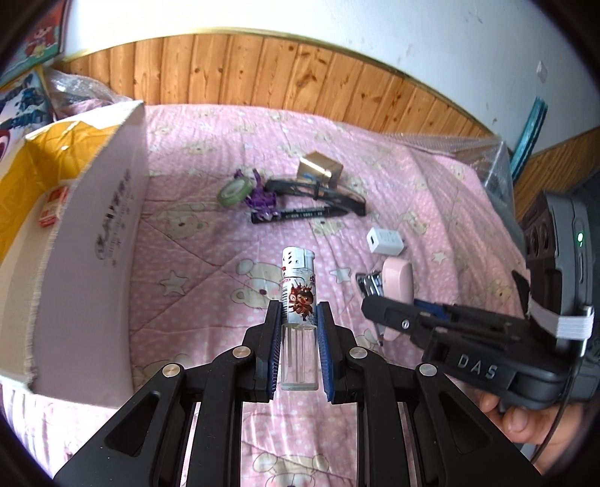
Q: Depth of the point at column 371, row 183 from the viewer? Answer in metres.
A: 0.393 metres
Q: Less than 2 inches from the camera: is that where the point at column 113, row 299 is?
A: No
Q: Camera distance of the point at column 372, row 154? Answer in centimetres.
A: 48.2 centimetres
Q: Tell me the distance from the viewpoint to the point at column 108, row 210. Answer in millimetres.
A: 132 millimetres
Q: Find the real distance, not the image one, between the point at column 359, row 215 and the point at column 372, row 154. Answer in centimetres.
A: 26.5 centimetres
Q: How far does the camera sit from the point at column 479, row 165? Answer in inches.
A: 23.4 inches
